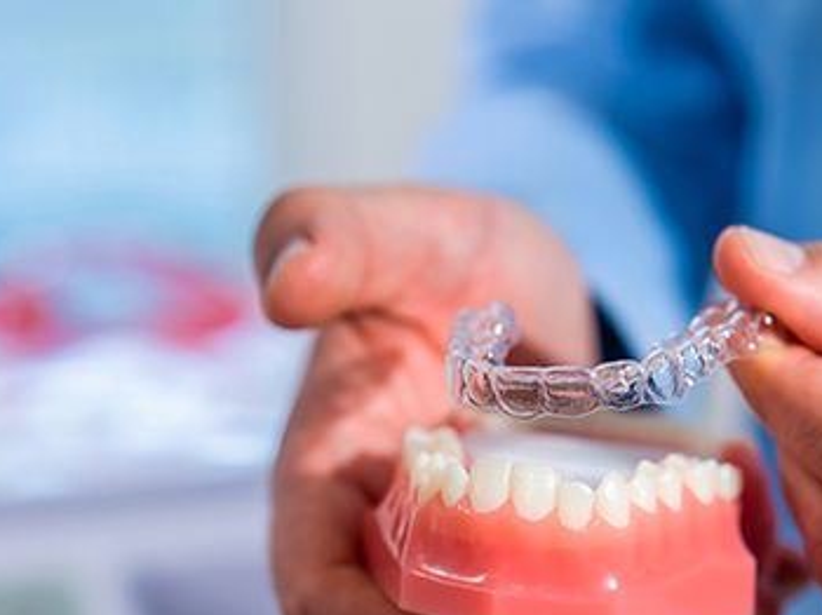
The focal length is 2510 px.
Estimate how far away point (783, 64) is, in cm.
58.6
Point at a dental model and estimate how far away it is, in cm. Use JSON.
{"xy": [562, 536], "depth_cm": 43.9}
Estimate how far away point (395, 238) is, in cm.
52.6
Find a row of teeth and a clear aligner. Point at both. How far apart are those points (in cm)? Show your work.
Row of teeth: pixel (553, 487), depth ≈ 44.2 cm
Clear aligner: pixel (597, 381), depth ≈ 43.2 cm
Difference across the image ≈ 2.0 cm
Depth difference = 44.2 - 43.2 = 1.0 cm
Total distance = sqrt(difference across the image^2 + depth difference^2) = sqrt(2.0^2 + 1.0^2) = 2.2 cm
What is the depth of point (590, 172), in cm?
61.1
